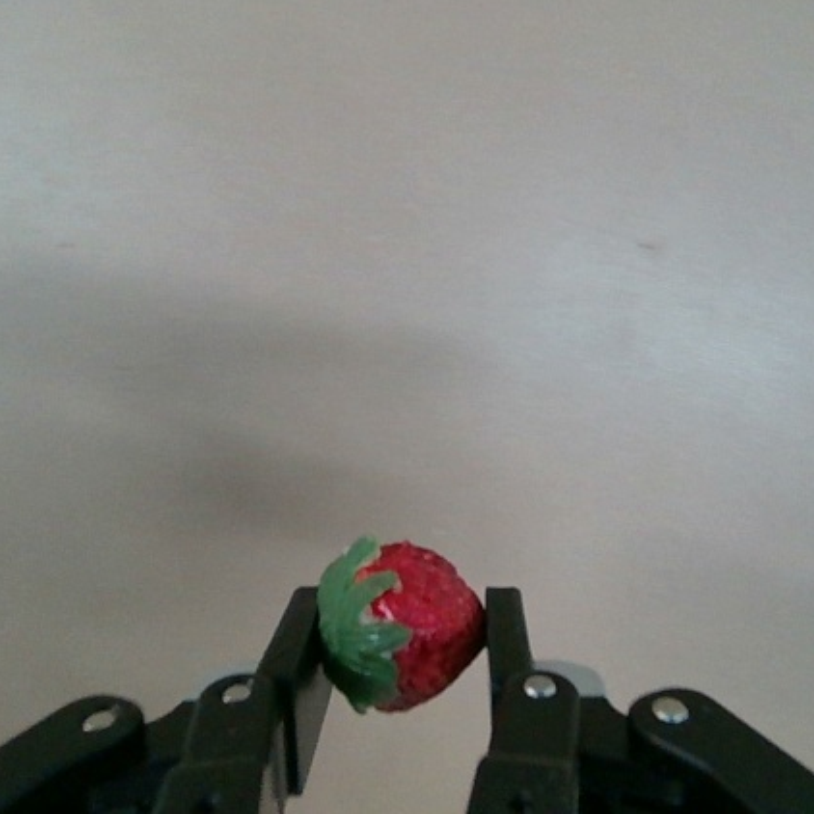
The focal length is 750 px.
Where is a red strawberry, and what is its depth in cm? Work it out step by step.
Pixel: (402, 622)
Edges: (338, 559), (445, 686)
Size in the image = sqrt((445 - 338)^2 + (686 - 559)^2) = 166 px
Physical size ≈ 3.2 cm
Depth = focal length * physical size / size in the image = 750 * 3.2 / 166 = 14.5 cm
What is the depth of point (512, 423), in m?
0.31
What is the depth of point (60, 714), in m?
0.11
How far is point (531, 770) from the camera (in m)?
0.09
